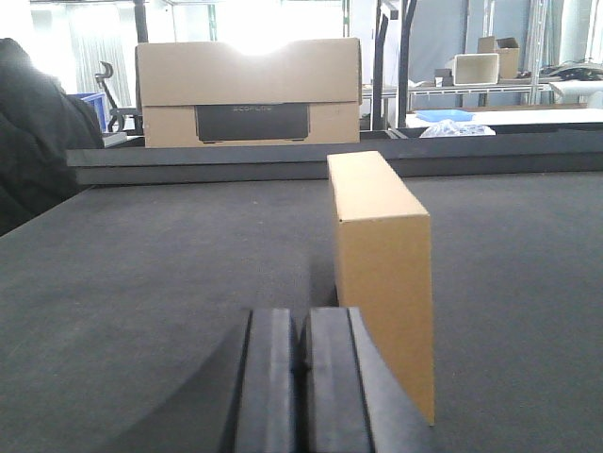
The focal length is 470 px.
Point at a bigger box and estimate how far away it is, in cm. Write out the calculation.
Location: (208, 93)
Endpoints: (140, 95), (359, 90)
Size in pixels = √((359 - 140)² + (95 - 90)²) = 219 px
Physical size ≈ 48.1 cm
Depth = focal length × physical size / size in pixels = 470 × 48.1 / 219 = 103.2 cm
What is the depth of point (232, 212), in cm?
83.0
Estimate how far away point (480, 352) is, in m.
0.398
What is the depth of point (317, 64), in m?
1.002
